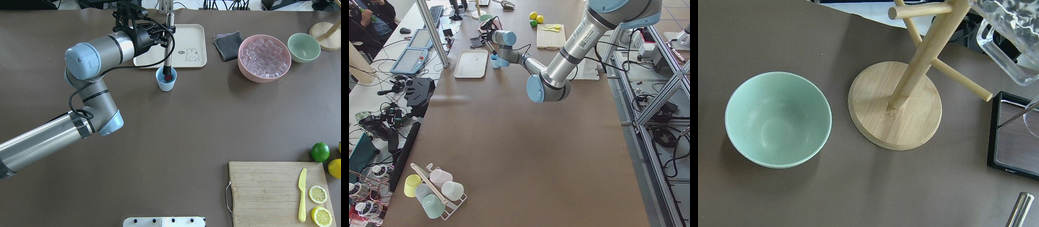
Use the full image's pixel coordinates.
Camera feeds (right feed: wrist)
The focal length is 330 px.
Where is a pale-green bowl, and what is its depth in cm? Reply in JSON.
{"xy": [779, 120], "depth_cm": 47.2}
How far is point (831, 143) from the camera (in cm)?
48.5
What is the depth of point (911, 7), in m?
0.270
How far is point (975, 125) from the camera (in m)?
0.537
